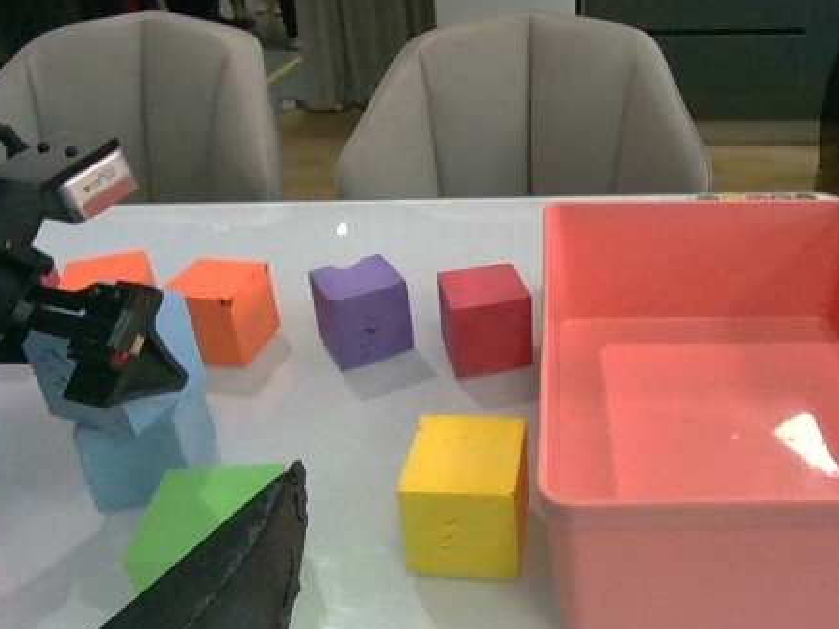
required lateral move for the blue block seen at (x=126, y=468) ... Left
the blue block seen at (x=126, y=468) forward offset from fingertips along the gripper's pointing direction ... 0.26m
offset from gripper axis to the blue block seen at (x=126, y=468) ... Left: 0.24m, down: 0.23m
